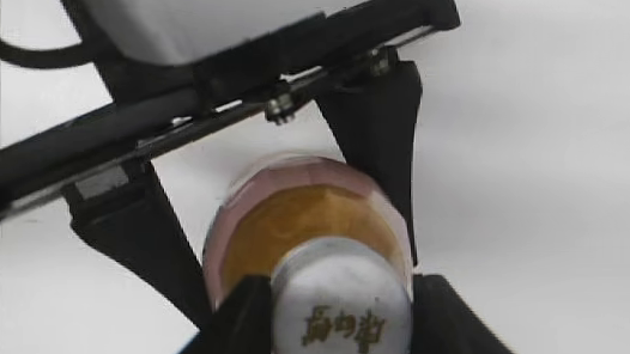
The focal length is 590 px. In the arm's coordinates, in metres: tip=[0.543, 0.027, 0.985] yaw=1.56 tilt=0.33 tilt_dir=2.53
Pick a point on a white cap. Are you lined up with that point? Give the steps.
White cap: pixel (340, 327)
Going straight down, the gripper lands at: (343, 320)
Offset right in the picture ≈ -0.003 m
Offset up in the picture ≈ 0.002 m
Picture right, in the arm's axes = (cos(yaw), sin(yaw)) = (cos(1.56), sin(1.56)) = (0.011, 1.000)
Picture up, in the arm's axes = (-sin(yaw), cos(yaw)) = (-1.000, 0.011)
Move = offset right × picture right + offset up × picture up = -0.003 × (0.011, 1.000) + 0.002 × (-1.000, 0.011) = (-0.002, -0.003) m
Goal = tip + move = (0.543, 0.027) + (-0.002, -0.003) = (0.541, 0.024) m
Length of the move = √((-0.002)² + (-0.003)²) = 0.004 m
Lined up (within 0.02 m)? 0.004 < 0.02, so yes
